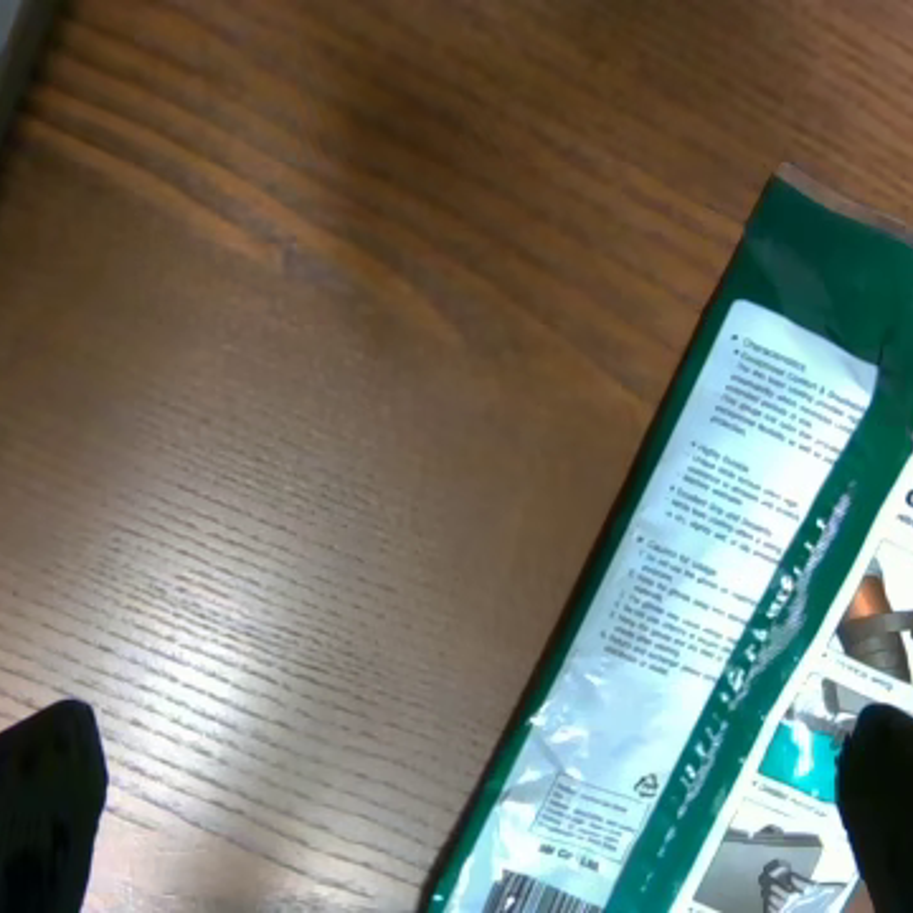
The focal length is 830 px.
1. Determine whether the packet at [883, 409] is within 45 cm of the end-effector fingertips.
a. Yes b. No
a.
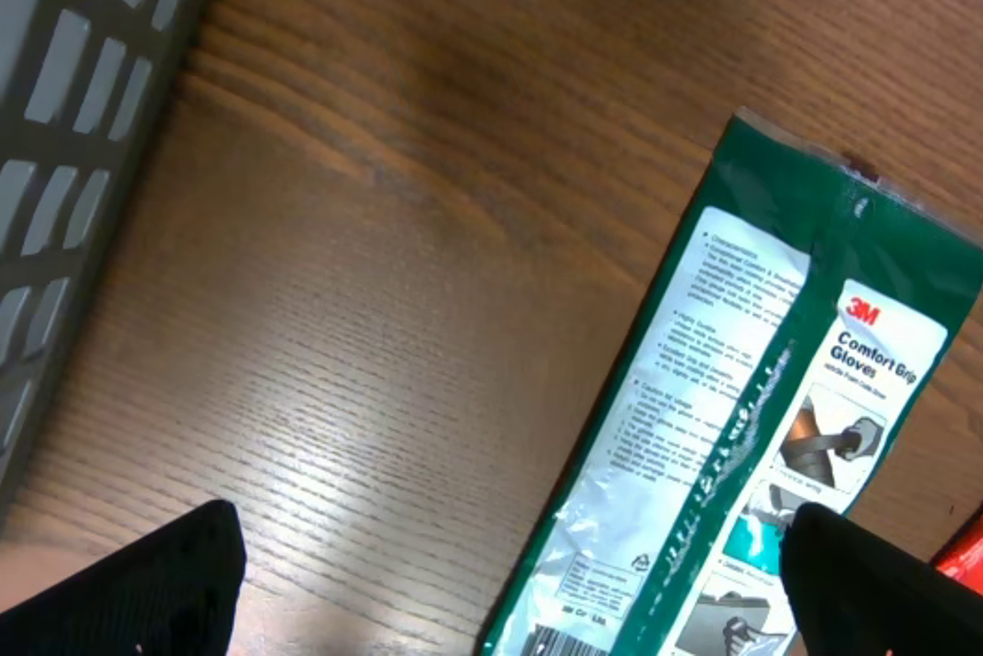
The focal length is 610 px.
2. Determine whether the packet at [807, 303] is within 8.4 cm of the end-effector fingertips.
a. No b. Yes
a.
